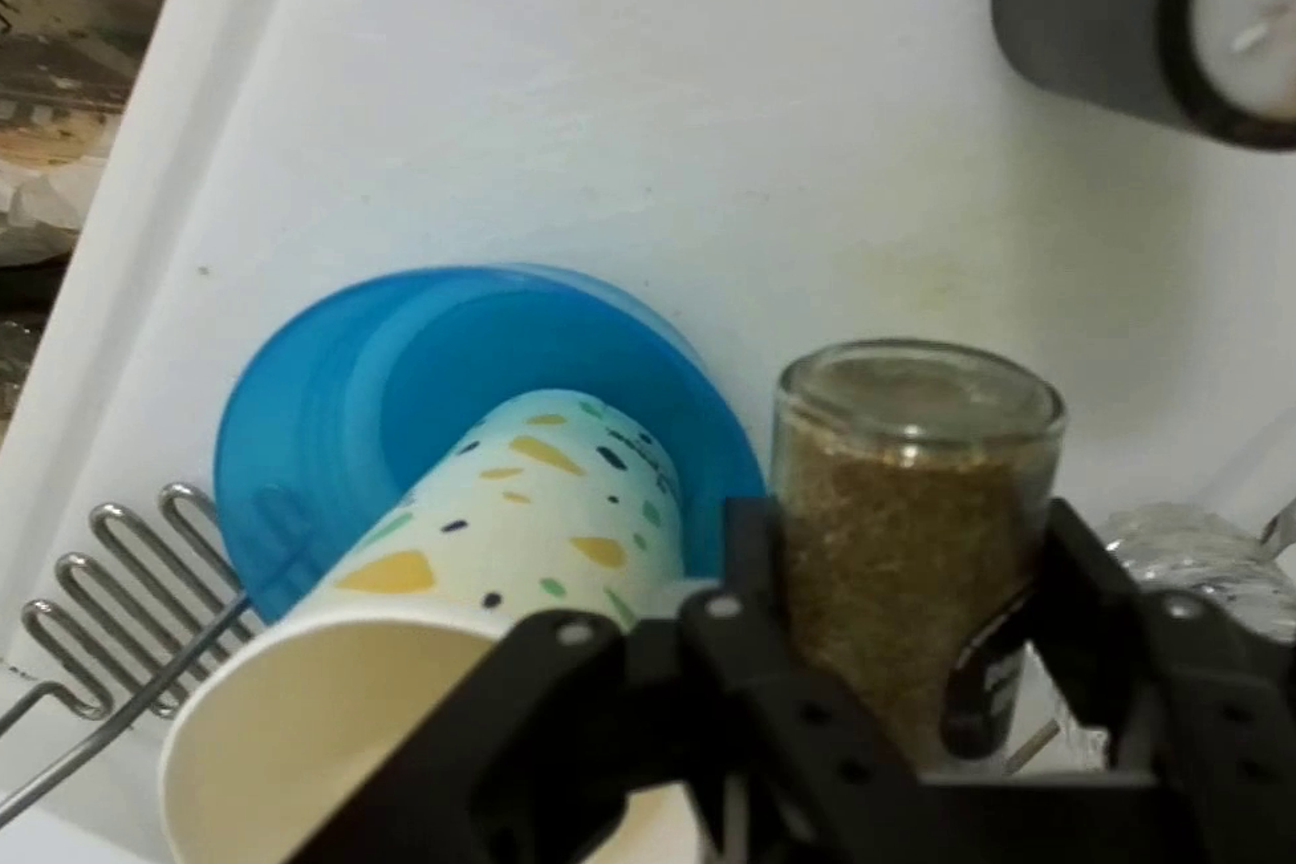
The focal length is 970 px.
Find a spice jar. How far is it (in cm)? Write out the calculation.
Pixel: (919, 424)
Edge pixels: (784, 529), (1032, 574)
Size in the image = √((1032 - 784)² + (574 - 529)²) = 252 px
True size ≈ 3.7 cm
Distance from the camera = focal length · true size / size in the image = 970 · 3.7 / 252 = 14.2 cm
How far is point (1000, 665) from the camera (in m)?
0.146
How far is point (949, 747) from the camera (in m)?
0.149
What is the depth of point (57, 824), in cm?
31.7
